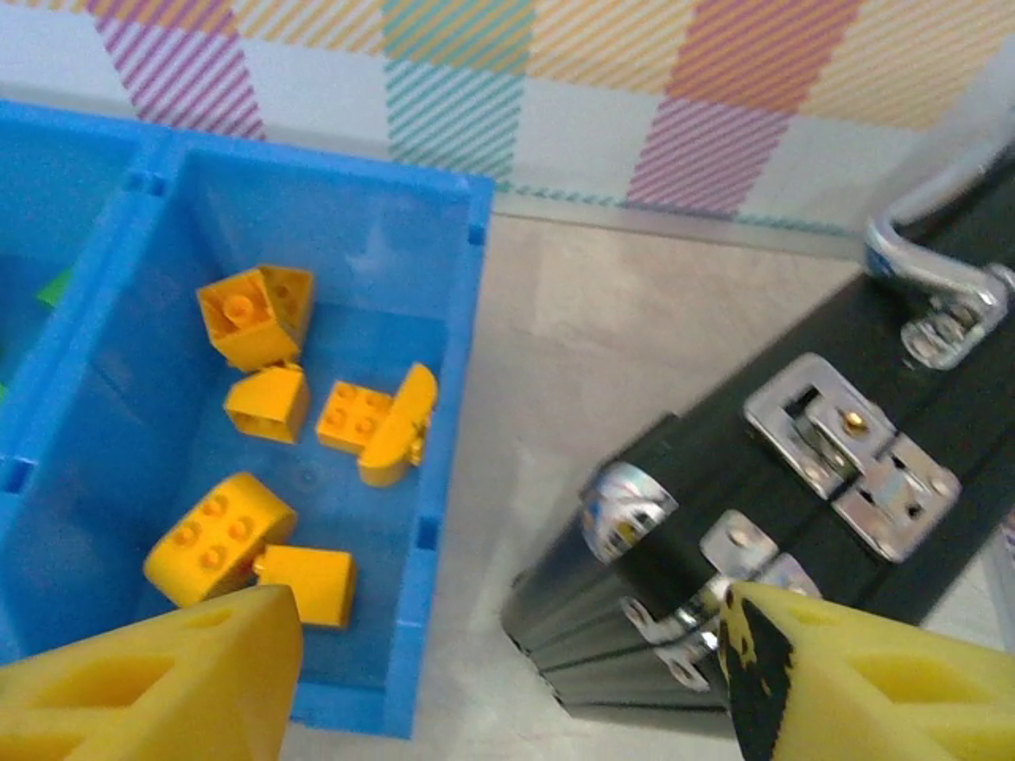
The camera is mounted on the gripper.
Q: The yellow brick at <265, 403> — how wide is it in reality?
A: 0.039 metres
Q: What's the camera's distance to the yellow brick at <265, 403>?
A: 0.312 metres
Q: width of the yellow lego at <202, 562>?
A: 0.040 metres
Q: the depth at the black case?
A: 0.131 metres
